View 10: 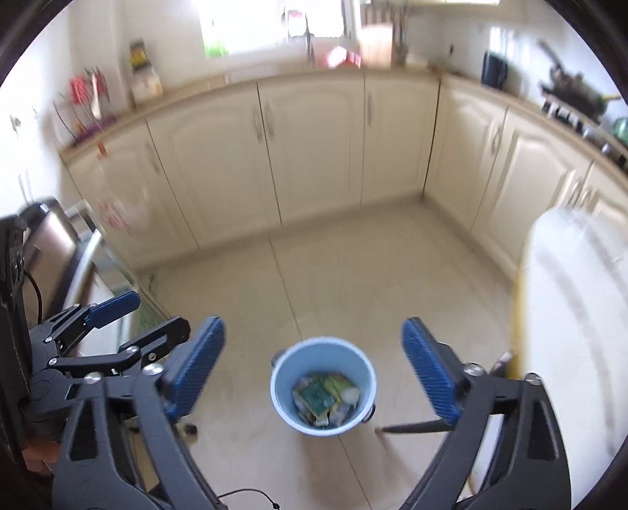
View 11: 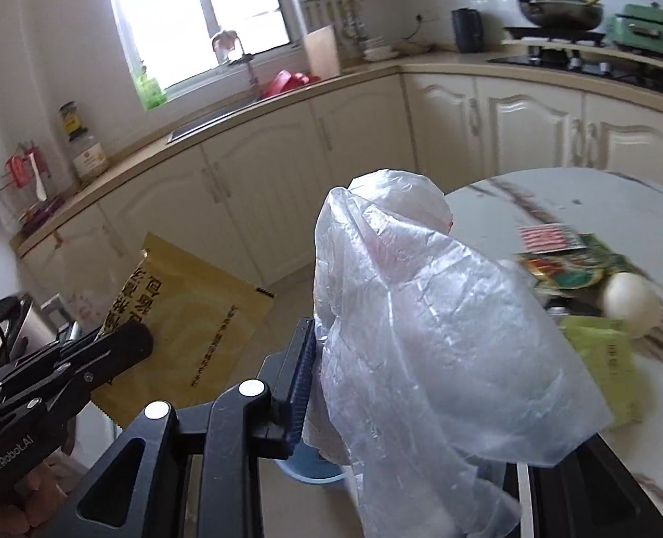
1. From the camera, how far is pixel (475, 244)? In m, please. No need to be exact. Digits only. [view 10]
1.02
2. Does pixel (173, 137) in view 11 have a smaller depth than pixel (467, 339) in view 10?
no
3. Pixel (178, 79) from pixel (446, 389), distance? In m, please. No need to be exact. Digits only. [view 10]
1.53
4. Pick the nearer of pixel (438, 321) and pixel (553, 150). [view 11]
pixel (438, 321)
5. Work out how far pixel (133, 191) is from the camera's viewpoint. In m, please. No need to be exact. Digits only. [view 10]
0.75
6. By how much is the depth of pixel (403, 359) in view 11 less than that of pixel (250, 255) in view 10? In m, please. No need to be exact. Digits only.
1.07
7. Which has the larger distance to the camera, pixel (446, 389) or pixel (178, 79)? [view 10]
pixel (178, 79)
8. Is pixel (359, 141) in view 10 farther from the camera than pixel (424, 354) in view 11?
yes
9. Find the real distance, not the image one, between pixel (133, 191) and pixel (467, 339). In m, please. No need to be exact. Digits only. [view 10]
1.42
